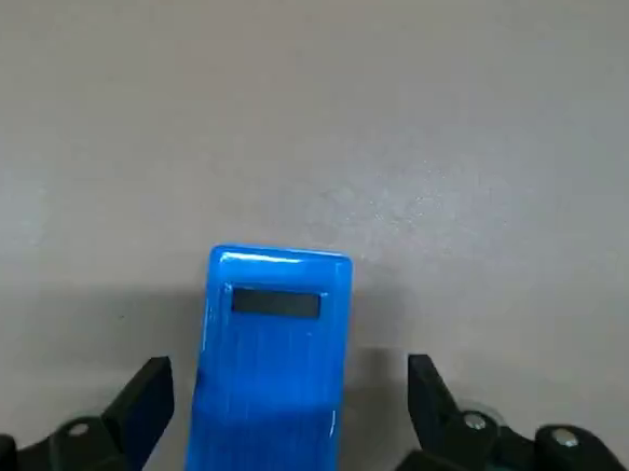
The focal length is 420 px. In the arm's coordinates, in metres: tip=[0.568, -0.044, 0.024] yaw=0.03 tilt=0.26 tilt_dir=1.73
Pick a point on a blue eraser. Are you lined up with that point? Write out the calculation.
Blue eraser: at (268, 395)
Going straight down, the gripper lands at: (293, 360)
Offset right in the image ~ -0.007 m
Offset up in the image ~ -0.008 m
Image right, in the arm's axes = (cos(yaw), sin(yaw)) = (cos(0.03), sin(0.03)) = (1.000, 0.030)
Image up, in the arm's axes = (-sin(yaw), cos(yaw)) = (-0.030, 1.000)
Move = offset right * image right + offset up * image up = -0.007 * (1.000, 0.030) + (-0.008) * (-0.030, 1.000) = (-0.007, -0.008) m
Target = tip + move = (0.568, -0.044) + (-0.007, -0.008) = (0.561, -0.052) m
Length of the move = sqrt((-0.007)**2 + (-0.008)**2) = 0.011 m
Lined up (within 0.02 m)? 0.011 < 0.02, so yes
